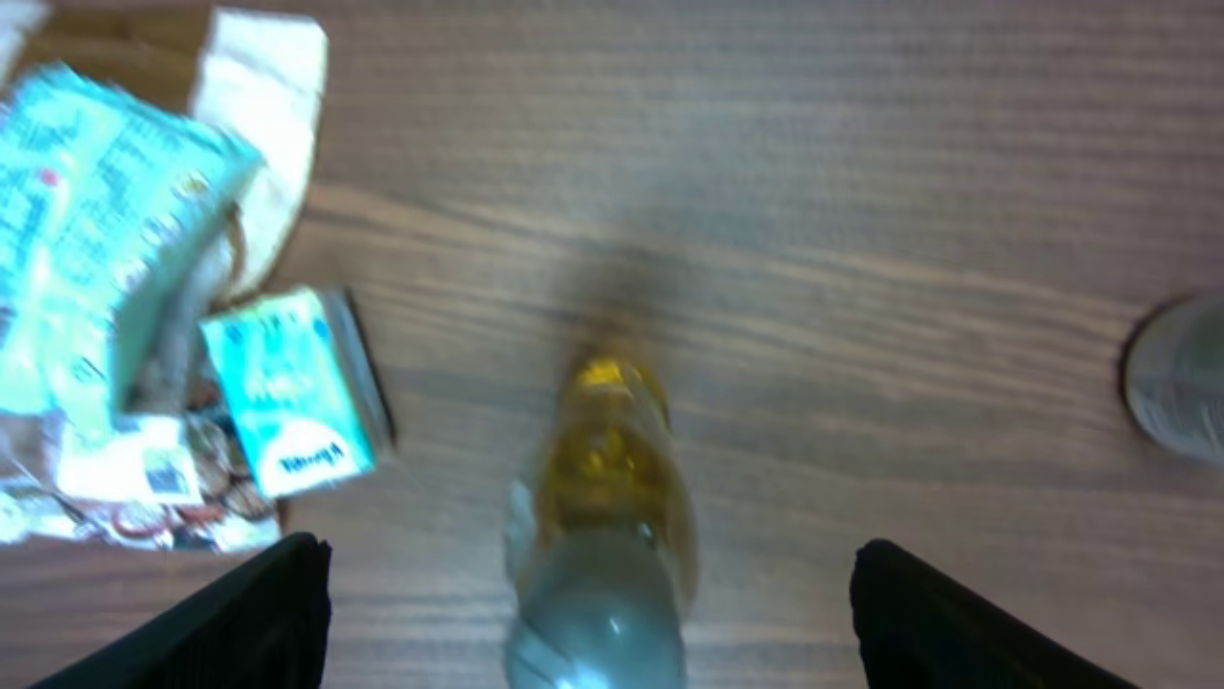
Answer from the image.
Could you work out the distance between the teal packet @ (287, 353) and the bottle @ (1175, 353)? 33.4 cm
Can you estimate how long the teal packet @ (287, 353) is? 7.5 cm
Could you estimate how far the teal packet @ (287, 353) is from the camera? 23.9 cm
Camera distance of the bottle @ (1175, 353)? 22.7 cm
